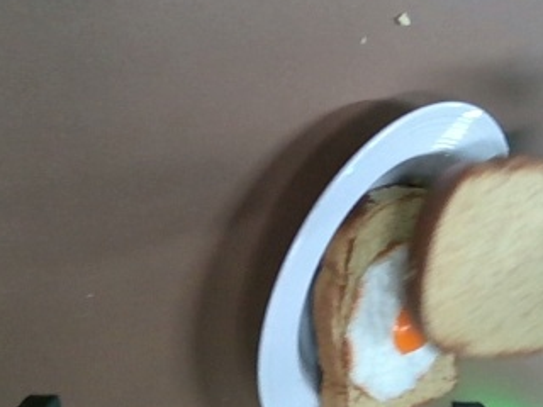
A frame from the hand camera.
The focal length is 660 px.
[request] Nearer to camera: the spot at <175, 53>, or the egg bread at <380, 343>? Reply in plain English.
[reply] The spot at <175, 53> is closer to the camera.
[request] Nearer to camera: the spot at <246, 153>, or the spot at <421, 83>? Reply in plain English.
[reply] The spot at <246, 153> is closer to the camera.
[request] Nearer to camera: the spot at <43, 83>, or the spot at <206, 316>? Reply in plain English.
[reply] The spot at <43, 83> is closer to the camera.
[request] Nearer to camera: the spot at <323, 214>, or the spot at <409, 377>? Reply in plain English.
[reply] The spot at <323, 214> is closer to the camera.
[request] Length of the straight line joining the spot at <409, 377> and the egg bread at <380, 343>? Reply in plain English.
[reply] About 4.4 cm.
